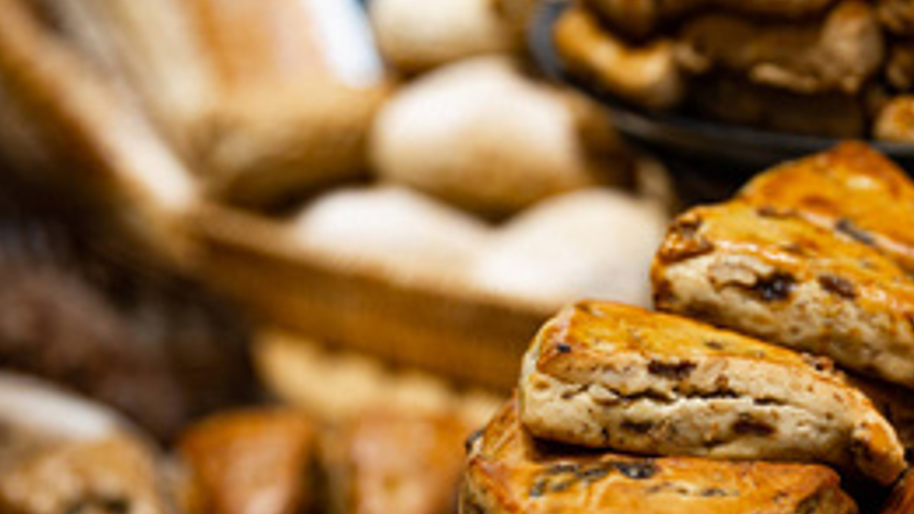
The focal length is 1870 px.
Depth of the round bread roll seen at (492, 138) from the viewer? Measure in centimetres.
82.6 centimetres

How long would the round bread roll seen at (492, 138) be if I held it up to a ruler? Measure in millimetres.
113 millimetres

